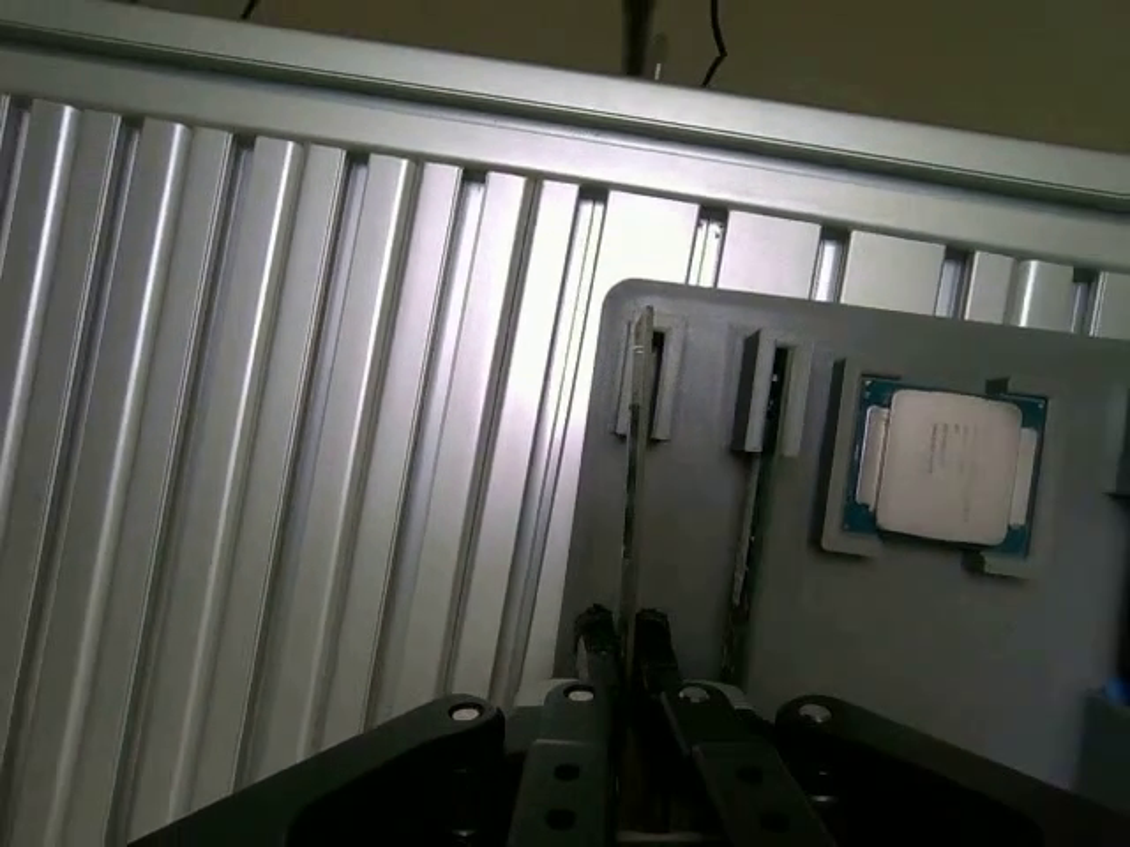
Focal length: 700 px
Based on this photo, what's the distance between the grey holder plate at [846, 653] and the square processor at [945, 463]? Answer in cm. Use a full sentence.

The distance from the grey holder plate at [846, 653] to the square processor at [945, 463] is 6.5 cm.

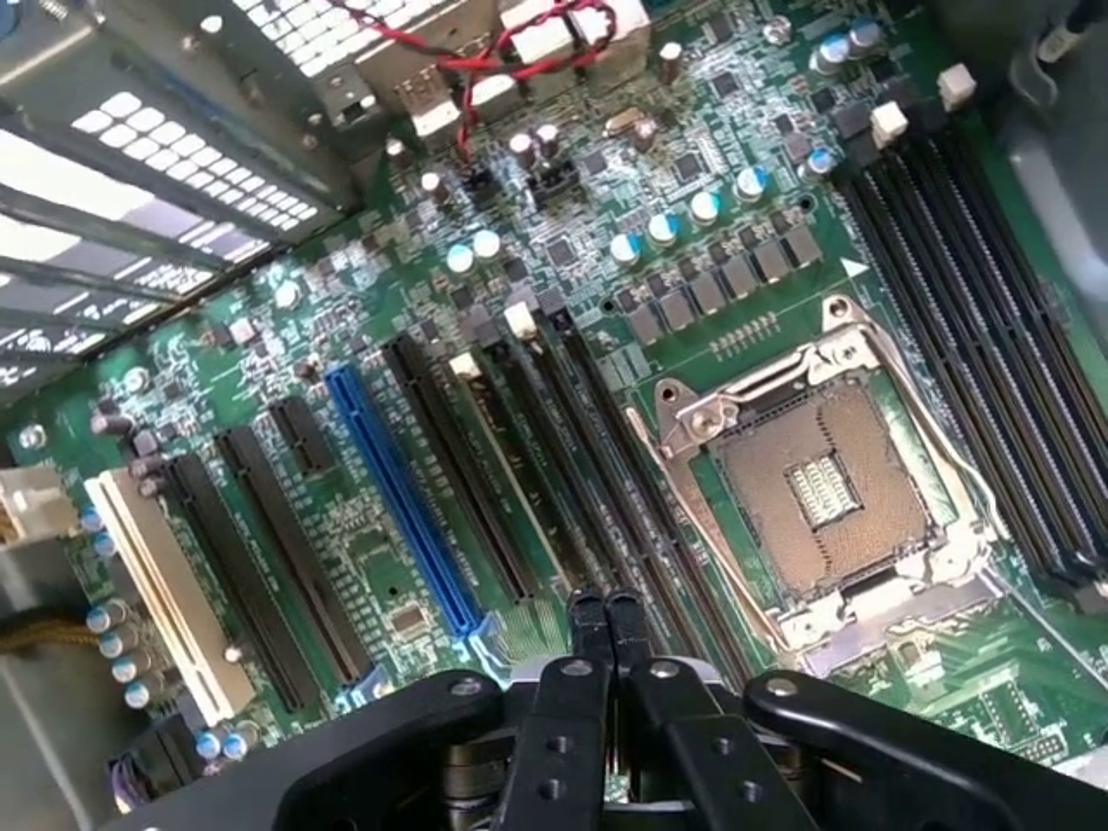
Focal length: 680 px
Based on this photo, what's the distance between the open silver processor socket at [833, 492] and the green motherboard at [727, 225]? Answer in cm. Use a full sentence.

The distance from the open silver processor socket at [833, 492] to the green motherboard at [727, 225] is 8.7 cm.

